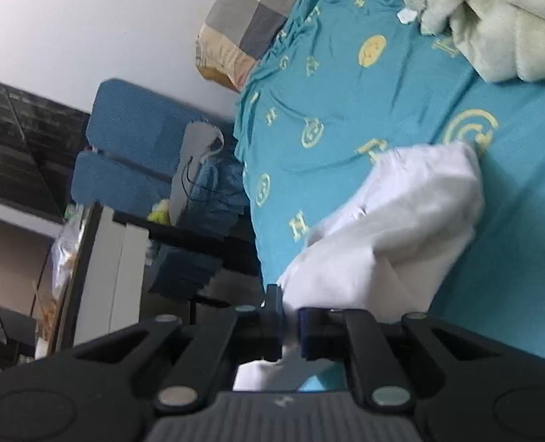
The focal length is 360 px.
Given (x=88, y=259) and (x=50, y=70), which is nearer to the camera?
(x=88, y=259)

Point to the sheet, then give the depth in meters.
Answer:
(525,176), 0.289 meters

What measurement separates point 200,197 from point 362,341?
132.5 cm

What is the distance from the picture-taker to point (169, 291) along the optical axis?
165.4 centimetres

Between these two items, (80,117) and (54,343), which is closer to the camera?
(54,343)

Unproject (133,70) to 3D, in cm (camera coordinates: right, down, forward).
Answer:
(-60.6, -64.2, 140.2)

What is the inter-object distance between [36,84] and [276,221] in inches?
55.98

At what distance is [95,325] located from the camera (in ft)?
2.642

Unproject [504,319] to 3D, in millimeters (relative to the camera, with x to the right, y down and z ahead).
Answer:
(209, 93, 274)

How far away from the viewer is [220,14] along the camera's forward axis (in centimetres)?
110.8

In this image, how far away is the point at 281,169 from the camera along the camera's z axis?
771mm

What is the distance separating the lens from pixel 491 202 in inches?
12.52

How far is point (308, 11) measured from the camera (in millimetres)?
869

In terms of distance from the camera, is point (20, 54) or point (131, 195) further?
point (131, 195)

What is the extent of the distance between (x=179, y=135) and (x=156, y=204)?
0.356m

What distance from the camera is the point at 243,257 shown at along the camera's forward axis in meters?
1.270

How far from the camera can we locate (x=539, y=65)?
0.811 ft

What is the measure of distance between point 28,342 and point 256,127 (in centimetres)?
207.2
